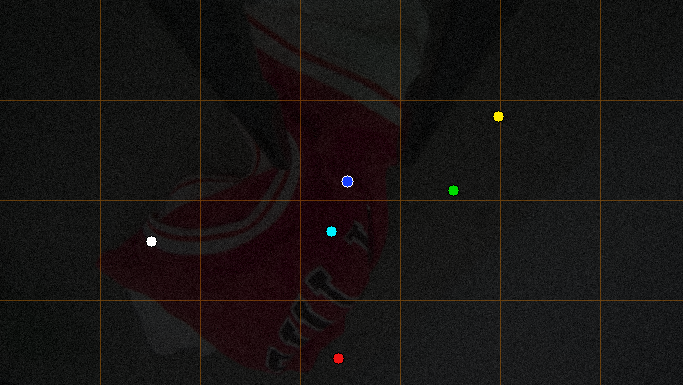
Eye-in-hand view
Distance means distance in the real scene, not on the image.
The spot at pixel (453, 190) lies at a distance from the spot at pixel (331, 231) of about 13 centimetres.
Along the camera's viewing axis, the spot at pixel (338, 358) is 32 centimetres out.
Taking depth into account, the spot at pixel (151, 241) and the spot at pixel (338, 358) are 26 centimetres apart.
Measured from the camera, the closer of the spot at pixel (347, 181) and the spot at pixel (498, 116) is the spot at pixel (347, 181).
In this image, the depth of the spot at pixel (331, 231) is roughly 17 centimetres.
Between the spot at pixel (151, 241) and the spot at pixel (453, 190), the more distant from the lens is the spot at pixel (453, 190).
